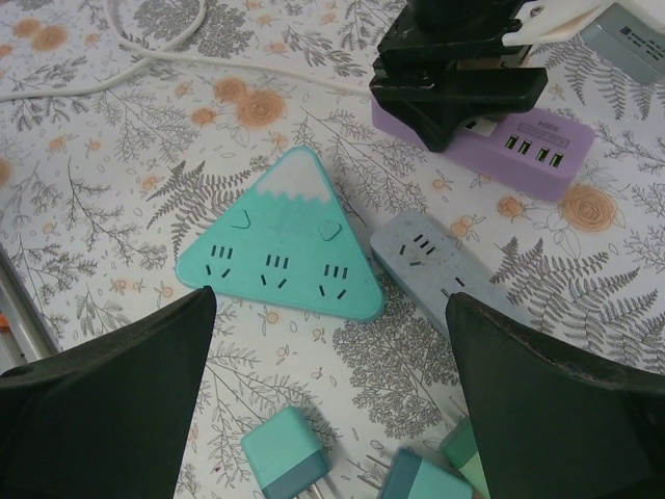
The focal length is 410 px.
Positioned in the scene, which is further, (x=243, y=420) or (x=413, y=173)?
(x=413, y=173)

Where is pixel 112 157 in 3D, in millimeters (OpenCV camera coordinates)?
(-209, -85, 382)

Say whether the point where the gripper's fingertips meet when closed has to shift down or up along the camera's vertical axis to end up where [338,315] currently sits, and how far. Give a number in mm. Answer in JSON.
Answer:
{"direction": "down", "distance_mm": 26}

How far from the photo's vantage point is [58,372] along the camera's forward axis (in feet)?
0.238

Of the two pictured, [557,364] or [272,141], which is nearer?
[557,364]

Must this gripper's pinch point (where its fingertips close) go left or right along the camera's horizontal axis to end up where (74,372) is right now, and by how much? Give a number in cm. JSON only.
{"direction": "left", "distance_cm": 4.5}

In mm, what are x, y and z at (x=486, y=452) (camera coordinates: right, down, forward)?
(41, 56, 110)

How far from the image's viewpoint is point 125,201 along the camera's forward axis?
361mm

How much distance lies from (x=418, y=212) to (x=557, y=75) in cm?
20.2

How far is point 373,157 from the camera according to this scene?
1.149 ft

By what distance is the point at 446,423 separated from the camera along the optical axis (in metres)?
0.265

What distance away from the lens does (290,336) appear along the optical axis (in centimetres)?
29.8

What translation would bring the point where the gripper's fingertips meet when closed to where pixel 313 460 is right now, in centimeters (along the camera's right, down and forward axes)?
(-1.1, 10.7, 9.2)

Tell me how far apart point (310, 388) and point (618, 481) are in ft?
0.773

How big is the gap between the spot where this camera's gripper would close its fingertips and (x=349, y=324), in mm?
152

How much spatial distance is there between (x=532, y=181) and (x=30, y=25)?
22.32 inches

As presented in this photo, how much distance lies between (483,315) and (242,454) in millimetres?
221

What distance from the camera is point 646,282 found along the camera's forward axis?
0.938 ft

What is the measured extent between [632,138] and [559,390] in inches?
13.61

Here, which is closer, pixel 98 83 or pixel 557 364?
pixel 557 364

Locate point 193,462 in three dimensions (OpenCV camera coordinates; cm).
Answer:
(-9.4, 14.4, 27.2)

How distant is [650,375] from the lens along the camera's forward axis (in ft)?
0.241

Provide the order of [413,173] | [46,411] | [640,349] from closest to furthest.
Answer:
[46,411] < [640,349] < [413,173]

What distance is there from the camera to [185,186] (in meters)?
0.360

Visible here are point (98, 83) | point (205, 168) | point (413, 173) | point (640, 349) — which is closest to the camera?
point (640, 349)

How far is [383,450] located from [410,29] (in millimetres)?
257

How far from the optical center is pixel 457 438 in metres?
0.239
